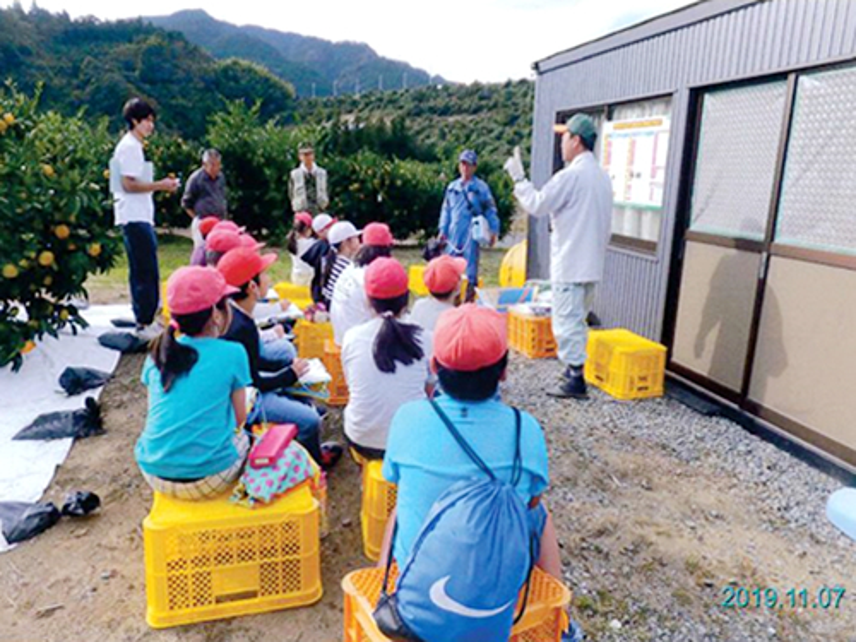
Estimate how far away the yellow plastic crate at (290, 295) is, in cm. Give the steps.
Opposite edges: (274, 284), (312, 302)
Actual size ≈ 37.2 cm
Size in the image = √((312 - 274)² + (302 - 284)²) = 42 px
Focal length ≈ 630 px
Distance = focal length × actual size / size in the image = 630 × 37.2 / 42 = 558.0 cm
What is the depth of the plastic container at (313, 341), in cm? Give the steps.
Opposite edges: (293, 339), (333, 339)
Actual size ≈ 29.0 cm
Size in the image = 333 - 293 = 40 px
Distance = focal length × actual size / size in the image = 630 × 29.0 / 40 = 456.8 cm
